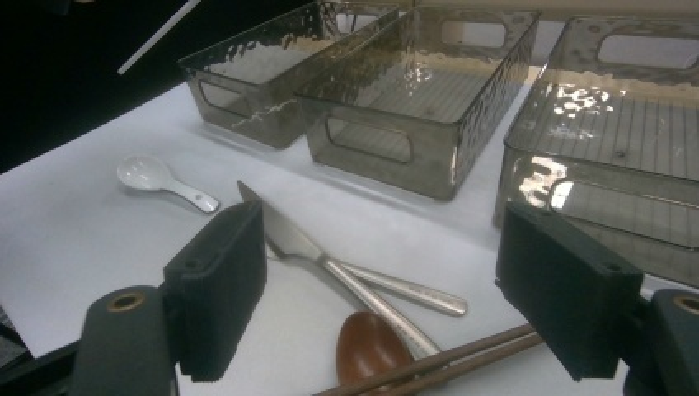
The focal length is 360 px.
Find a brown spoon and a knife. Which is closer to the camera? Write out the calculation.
Brown spoon: pixel (371, 350), depth ≈ 20.0 cm
Knife: pixel (289, 243), depth ≈ 27.5 cm
Compare the depths: 20.0 < 27.5
Answer: brown spoon
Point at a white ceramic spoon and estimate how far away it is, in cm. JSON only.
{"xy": [144, 174], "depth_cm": 36.6}
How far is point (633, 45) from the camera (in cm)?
36.5
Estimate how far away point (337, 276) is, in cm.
25.1
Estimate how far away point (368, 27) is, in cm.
44.4
